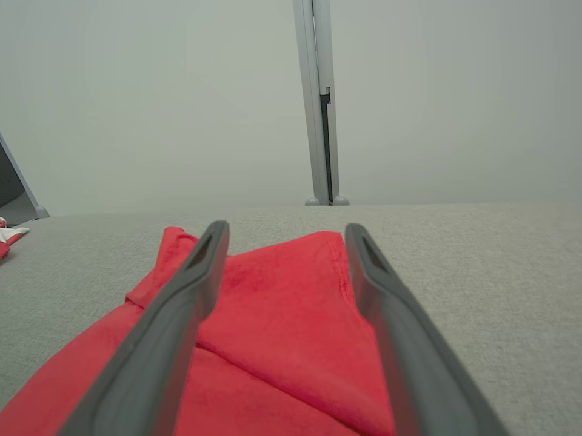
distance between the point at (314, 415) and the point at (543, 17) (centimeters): 70.8
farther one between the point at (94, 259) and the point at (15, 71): point at (15, 71)
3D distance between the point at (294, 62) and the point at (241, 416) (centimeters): 62.6
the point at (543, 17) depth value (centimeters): 48.9
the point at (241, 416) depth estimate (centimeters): 17.6
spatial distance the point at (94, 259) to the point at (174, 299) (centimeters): 38.4
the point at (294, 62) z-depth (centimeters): 61.5
